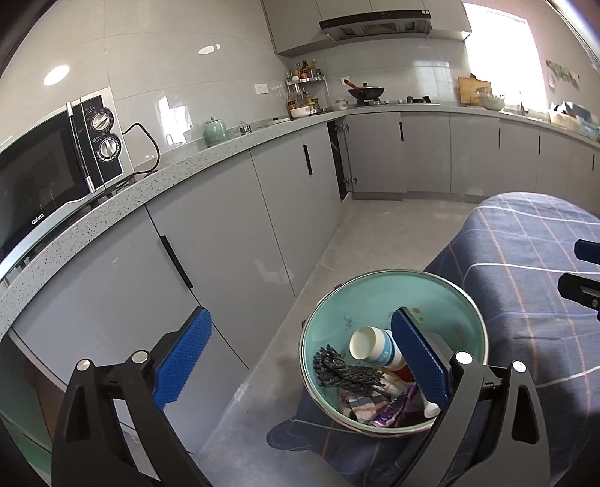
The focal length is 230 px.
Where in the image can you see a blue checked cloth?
[533, 263]

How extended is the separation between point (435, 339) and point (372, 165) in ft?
6.031

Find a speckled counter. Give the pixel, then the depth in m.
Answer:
(180, 173), 0.439 m

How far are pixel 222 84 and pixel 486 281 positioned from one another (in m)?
1.629

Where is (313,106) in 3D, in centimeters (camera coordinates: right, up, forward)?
(12.8, 135.7, 194.8)

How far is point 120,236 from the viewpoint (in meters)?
0.343

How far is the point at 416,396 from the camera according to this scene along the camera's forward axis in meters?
0.200

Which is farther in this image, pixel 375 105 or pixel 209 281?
pixel 375 105

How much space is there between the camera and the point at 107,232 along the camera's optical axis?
1.033 ft

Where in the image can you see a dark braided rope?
[341,370]

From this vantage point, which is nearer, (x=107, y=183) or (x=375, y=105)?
(x=107, y=183)

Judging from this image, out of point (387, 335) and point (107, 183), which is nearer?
point (387, 335)

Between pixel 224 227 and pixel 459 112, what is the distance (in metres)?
1.720

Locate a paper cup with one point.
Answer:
(375, 346)

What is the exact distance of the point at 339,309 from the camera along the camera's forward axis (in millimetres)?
314

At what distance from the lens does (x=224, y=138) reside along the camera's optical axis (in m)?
1.127

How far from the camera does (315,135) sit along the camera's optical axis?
1.114 meters

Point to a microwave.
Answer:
(48,168)

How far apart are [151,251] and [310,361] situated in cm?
38.5

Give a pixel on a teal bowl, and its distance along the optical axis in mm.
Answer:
(443,299), 266 mm

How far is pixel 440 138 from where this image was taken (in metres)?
1.348

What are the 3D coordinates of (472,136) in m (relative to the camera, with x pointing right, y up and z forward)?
(1.275, 0.811, 1.209)

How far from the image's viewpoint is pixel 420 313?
1.026 ft
